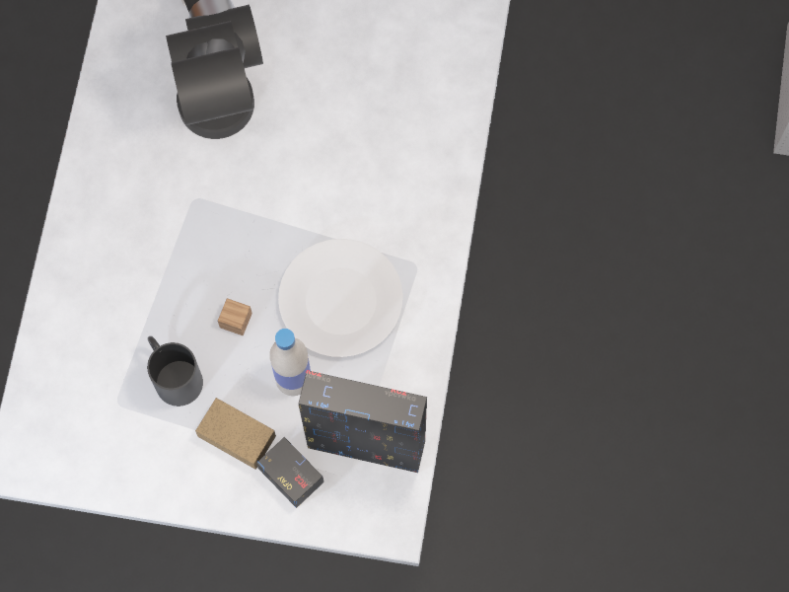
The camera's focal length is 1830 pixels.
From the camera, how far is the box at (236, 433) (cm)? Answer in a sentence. The camera's distance to the box at (236, 433) comes out to 295 centimetres.
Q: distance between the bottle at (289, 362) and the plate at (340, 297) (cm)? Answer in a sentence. The bottle at (289, 362) and the plate at (340, 297) are 24 centimetres apart.
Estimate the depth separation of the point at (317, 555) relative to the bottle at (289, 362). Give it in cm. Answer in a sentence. The point at (317, 555) is farther from the camera than the bottle at (289, 362) by 70 centimetres.
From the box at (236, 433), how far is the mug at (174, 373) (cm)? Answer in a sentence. As the crow flies, the box at (236, 433) to the mug at (174, 373) is 16 centimetres.
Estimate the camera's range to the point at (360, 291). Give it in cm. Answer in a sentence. In camera coordinates, the point at (360, 291) has a depth of 307 centimetres.
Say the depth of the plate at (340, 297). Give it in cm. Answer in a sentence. The camera sees the plate at (340, 297) at a depth of 306 centimetres.
